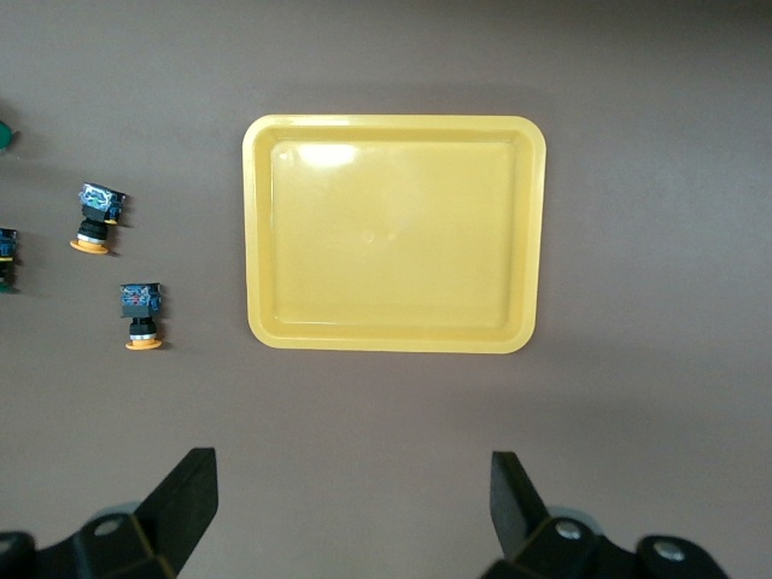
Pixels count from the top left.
Please tell me the depth of the yellow tray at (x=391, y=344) as seen from the camera.
Around 548 millimetres.
Does the ray from the fingers go within 28 millimetres of the yellow tray? Yes or no?
No.
